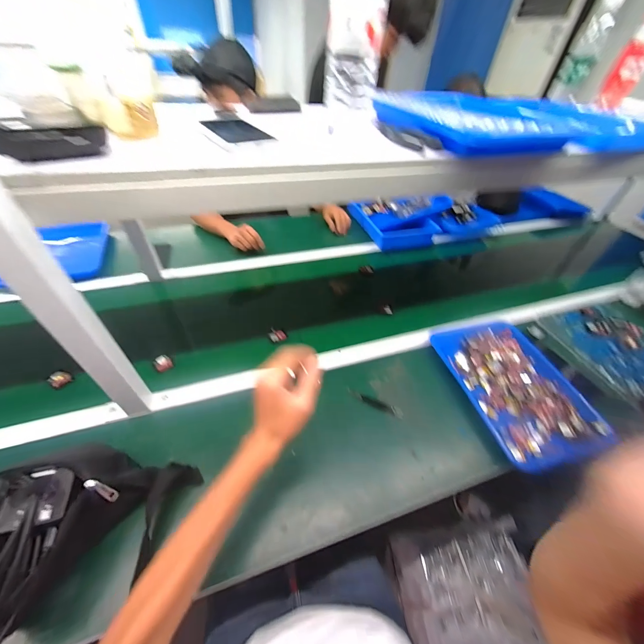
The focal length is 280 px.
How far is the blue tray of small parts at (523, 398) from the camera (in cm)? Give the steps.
Endpoints: (479, 324), (572, 463)
True size: about 37.4 cm
Size in the image = sqrt((572 - 479)^2 + (463 - 324)^2) = 167 px
Depth = focal length * true size / size in the image = 280 * 37.4 / 167 = 62.7 cm
